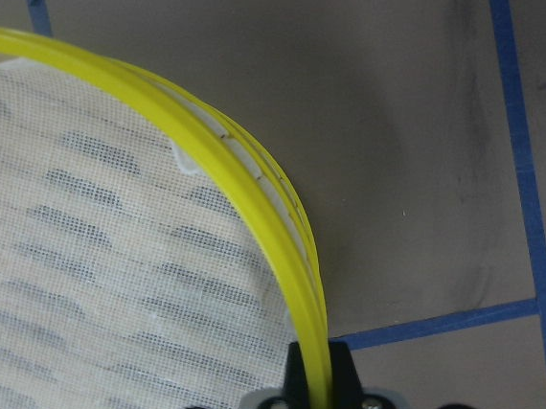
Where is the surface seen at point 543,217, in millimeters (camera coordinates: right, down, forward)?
(150, 7, 240)

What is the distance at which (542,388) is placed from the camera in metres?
0.25

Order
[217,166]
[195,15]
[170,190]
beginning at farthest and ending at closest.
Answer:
[195,15] → [170,190] → [217,166]

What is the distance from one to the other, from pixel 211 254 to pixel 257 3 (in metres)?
0.15

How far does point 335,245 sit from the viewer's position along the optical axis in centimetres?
24.8

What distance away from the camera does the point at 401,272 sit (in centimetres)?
24.8

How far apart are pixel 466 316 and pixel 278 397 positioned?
0.566 feet

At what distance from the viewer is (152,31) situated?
239 millimetres

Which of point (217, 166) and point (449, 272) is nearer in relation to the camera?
point (217, 166)

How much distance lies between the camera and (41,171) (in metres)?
0.16

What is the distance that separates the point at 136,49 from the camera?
0.791 feet

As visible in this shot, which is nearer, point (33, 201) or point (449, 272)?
point (33, 201)

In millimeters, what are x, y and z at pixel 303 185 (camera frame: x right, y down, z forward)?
(17, -11, 245)

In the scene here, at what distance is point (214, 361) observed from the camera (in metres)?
0.17

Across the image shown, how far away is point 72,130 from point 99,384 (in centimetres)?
9.7

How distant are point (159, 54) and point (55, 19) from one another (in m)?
0.06

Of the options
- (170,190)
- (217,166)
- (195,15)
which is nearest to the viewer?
(217,166)

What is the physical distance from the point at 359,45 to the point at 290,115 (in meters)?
0.05

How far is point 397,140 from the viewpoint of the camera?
0.24 metres

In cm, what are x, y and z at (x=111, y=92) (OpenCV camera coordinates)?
(-4.4, -3.1, 12.3)

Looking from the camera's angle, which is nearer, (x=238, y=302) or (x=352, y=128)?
(x=238, y=302)

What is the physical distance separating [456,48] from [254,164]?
0.511ft

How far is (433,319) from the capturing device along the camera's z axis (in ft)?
0.82
